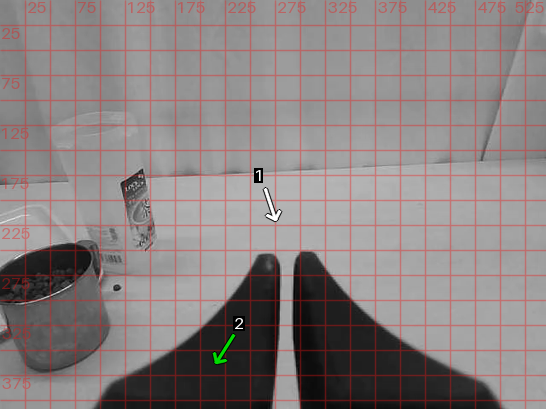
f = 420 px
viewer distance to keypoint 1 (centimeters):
57.9
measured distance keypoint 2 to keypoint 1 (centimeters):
51.6
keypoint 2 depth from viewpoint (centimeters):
6.3
